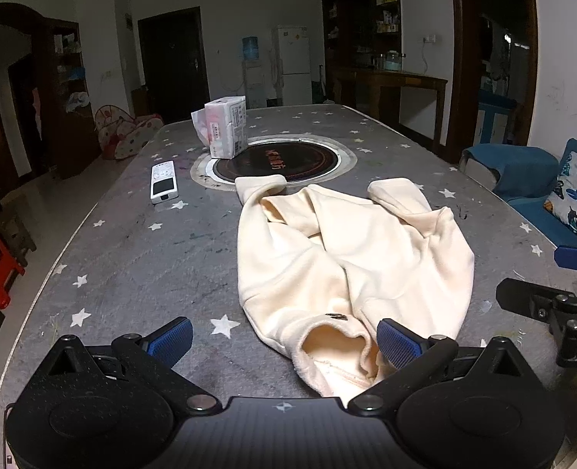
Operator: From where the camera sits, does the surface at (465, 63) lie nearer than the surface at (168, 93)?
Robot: yep
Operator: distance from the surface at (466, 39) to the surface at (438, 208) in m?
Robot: 2.40 m
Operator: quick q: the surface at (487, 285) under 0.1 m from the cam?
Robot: nope
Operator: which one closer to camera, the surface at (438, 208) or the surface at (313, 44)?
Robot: the surface at (438, 208)
